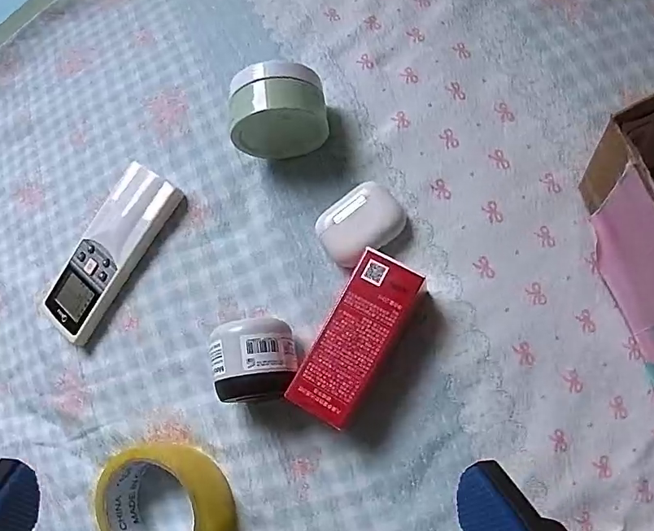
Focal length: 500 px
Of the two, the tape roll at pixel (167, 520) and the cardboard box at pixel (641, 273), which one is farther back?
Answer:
the tape roll
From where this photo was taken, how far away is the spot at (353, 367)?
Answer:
29 centimeters
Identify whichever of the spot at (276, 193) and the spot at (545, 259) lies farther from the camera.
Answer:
the spot at (276, 193)
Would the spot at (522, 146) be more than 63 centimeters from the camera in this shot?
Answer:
no
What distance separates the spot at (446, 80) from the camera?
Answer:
35 centimeters
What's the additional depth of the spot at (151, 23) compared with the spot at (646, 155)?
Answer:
17 centimeters
